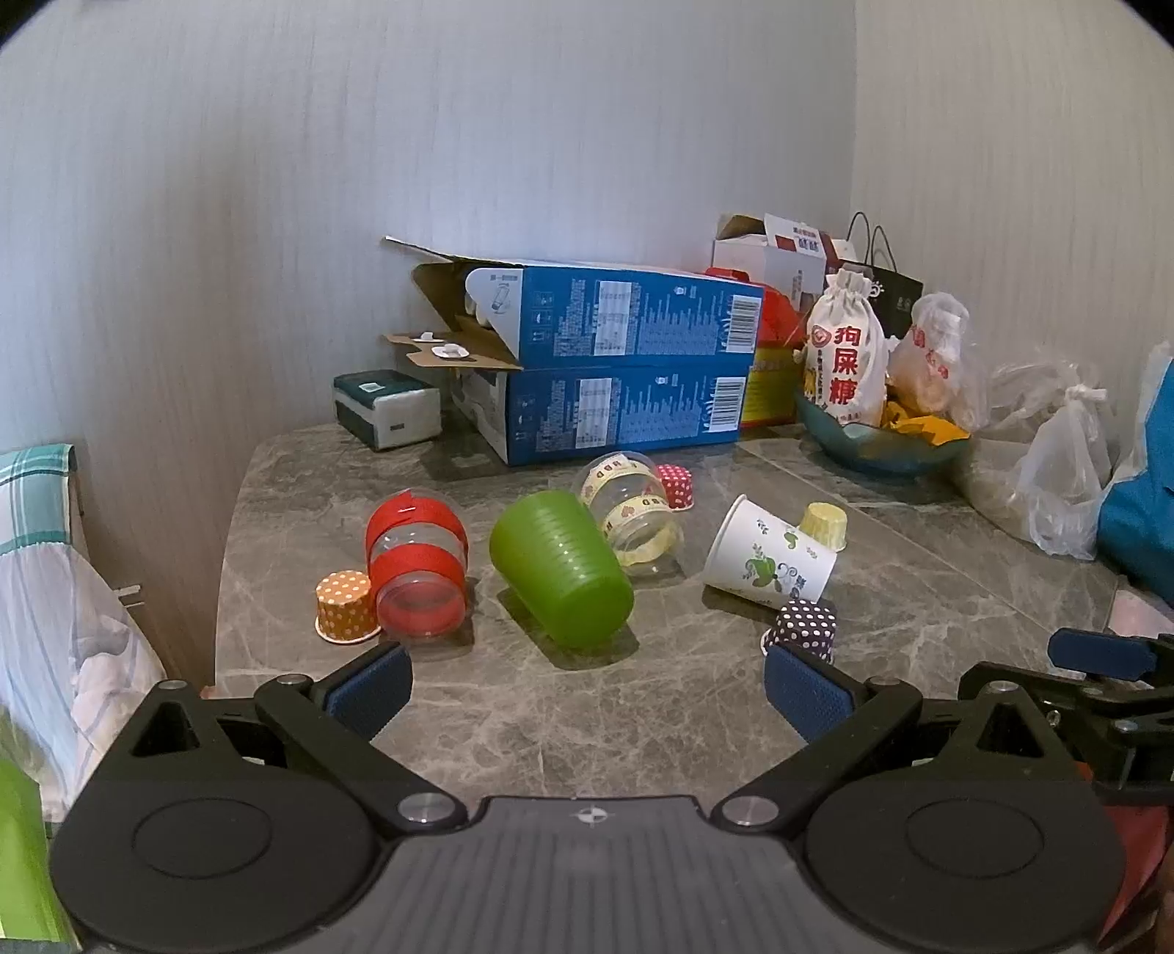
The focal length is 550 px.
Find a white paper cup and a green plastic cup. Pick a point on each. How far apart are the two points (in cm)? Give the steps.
White paper cup: at (760, 558), depth ≈ 34.5 cm
Green plastic cup: at (548, 548), depth ≈ 31.8 cm
Difference in the image plane ≈ 13.6 cm
Depth difference = 34.5 - 31.8 = 2.7 cm
Distance = sqrt(difference in the image plane^2 + depth difference^2) = sqrt(13.6^2 + 2.7^2) = 13.9 cm
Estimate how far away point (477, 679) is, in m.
0.30
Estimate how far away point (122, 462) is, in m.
0.53
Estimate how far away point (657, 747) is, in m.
0.26
